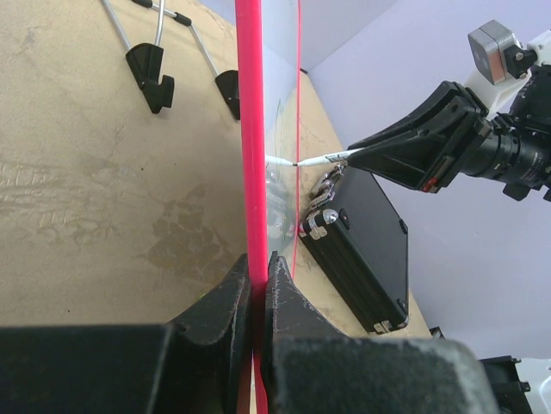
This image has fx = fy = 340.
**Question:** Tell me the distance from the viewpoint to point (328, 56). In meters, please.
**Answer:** 0.908

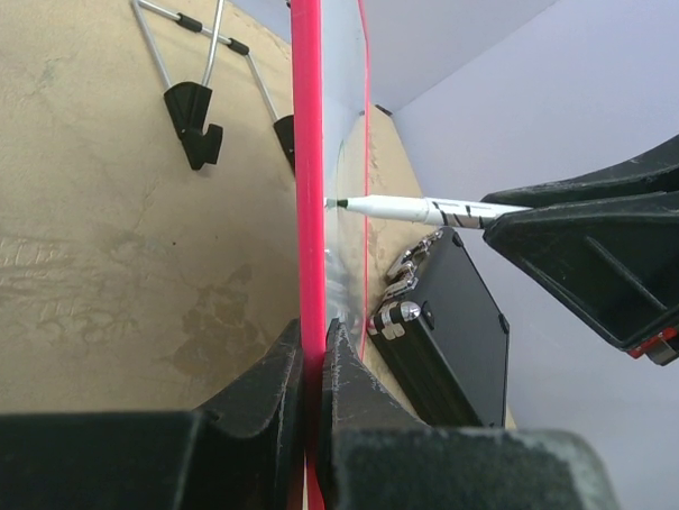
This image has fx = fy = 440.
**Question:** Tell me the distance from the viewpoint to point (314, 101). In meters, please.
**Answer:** 0.098

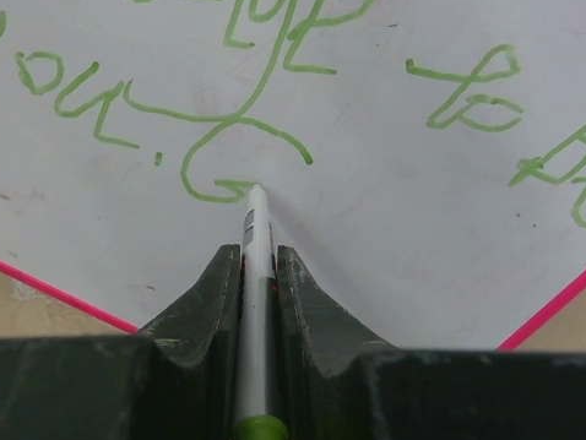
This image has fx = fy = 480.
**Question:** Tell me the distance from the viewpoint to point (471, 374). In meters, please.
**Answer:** 0.035

